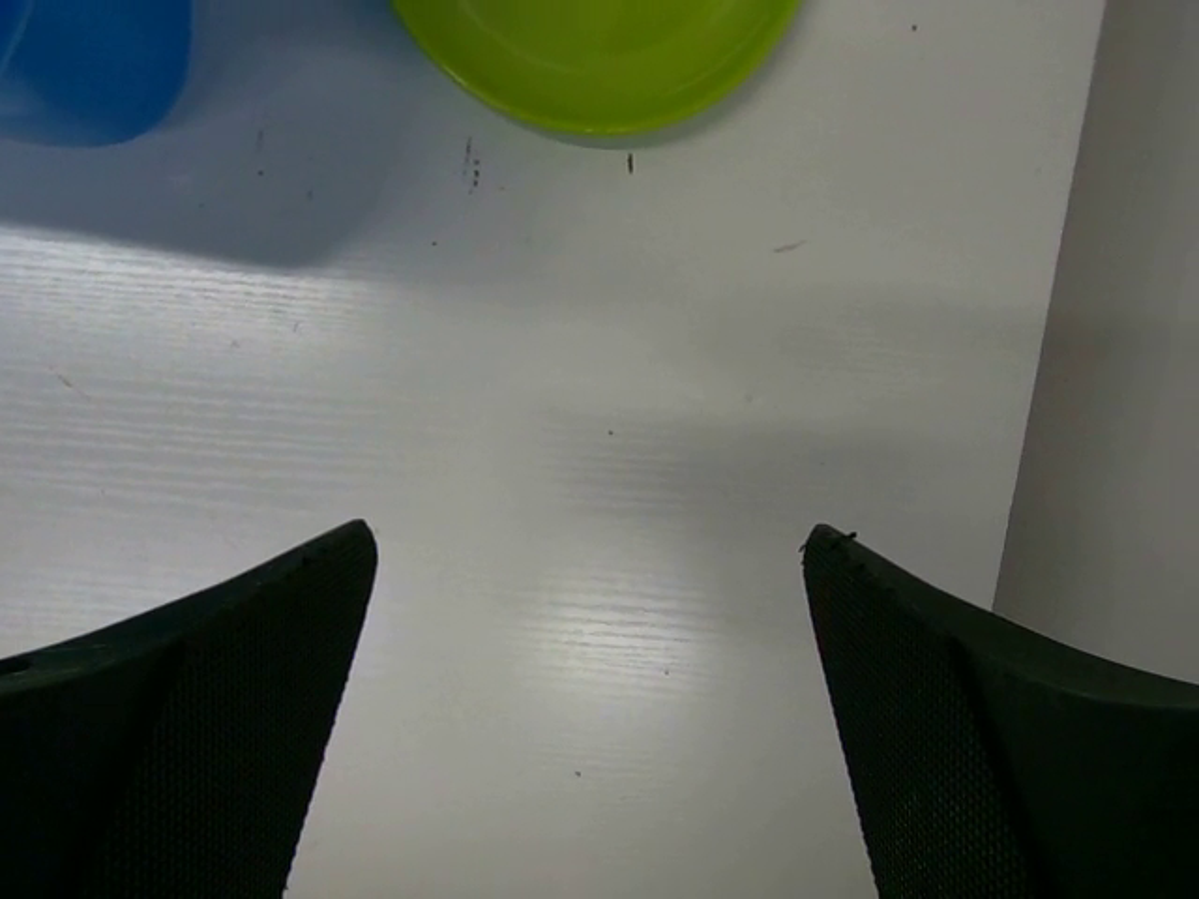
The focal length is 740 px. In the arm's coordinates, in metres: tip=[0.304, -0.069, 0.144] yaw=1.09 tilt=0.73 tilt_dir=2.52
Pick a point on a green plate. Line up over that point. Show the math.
Green plate: pixel (585, 66)
Going straight down, the gripper lands at: (559, 444)
Offset right in the picture ≈ 0.010 m
Offset up in the picture ≈ 0.133 m
Picture right, in the arm's axes = (cos(yaw), sin(yaw)) = (cos(1.09), sin(1.09)) = (0.462, 0.887)
Picture up, in the arm's axes = (-sin(yaw), cos(yaw)) = (-0.887, 0.462)
Move = offset right * picture right + offset up * picture up = 0.010 * (0.462, 0.887) + 0.133 * (-0.887, 0.462) = (-0.113, 0.070) m
Goal = tip + move = (0.304, -0.069) + (-0.113, 0.070) = (0.191, 0.001) m
Distance to move = sqrt((-0.113)^2 + 0.070^2) = 0.133 m
Already lined up (within 0.02 m)? 0.133 >= 0.02, so no
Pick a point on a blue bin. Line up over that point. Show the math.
Blue bin: pixel (109, 92)
Going straight down, the gripper lands at: (559, 444)
Offset right in the picture ≈ -0.121 m
Offset up in the picture ≈ 0.105 m
Picture right, in the arm's axes = (cos(yaw), sin(yaw)) = (cos(1.09), sin(1.09)) = (0.462, 0.887)
Picture up, in the arm's axes = (-sin(yaw), cos(yaw)) = (-0.887, 0.462)
Move = offset right * picture right + offset up * picture up = -0.121 * (0.462, 0.887) + 0.105 * (-0.887, 0.462) = (-0.149, -0.059) m
Goal = tip + move = (0.304, -0.069) + (-0.149, -0.059) = (0.155, -0.128) m
Distance to move = sqrt((-0.149)^2 + (-0.059)^2) = 0.160 m
Already lined up (within 0.02 m)? 0.160 >= 0.02, so no
